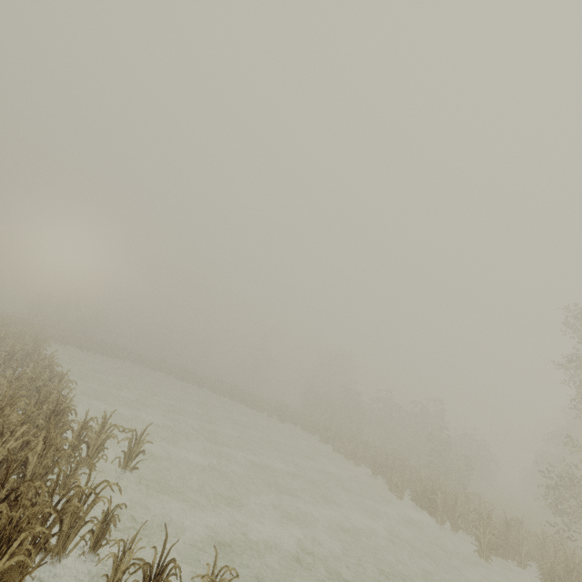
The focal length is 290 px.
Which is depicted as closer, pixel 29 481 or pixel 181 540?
pixel 29 481

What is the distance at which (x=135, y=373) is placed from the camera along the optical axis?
34844 mm

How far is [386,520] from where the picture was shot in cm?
1311

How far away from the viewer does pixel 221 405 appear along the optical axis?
111 ft

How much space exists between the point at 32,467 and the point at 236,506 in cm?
628

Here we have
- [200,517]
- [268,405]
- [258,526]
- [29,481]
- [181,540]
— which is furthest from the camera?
[268,405]

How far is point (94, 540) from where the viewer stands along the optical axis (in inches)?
203

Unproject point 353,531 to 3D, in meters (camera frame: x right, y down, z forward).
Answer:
(2.29, 8.85, 10.71)

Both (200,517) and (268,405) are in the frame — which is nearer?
(200,517)

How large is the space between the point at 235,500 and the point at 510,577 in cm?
1092

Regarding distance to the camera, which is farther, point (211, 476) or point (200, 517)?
point (211, 476)

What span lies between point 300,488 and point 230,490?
4324 millimetres

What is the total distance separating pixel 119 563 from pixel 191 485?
6.28 metres

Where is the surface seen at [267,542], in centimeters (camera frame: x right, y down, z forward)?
(-65, 707, 819)

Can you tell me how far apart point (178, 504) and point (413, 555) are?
331 inches

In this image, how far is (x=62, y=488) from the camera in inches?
258

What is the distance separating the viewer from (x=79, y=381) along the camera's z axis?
68.0 ft

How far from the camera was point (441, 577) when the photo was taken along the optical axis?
9.30 m

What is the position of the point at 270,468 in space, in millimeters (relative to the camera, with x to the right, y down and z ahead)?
(-1090, 9470, 15500)

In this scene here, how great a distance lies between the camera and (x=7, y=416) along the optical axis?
6.64 meters

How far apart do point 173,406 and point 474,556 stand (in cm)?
2047

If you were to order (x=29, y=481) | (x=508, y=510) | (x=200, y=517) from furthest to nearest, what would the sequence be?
(x=508, y=510) → (x=200, y=517) → (x=29, y=481)
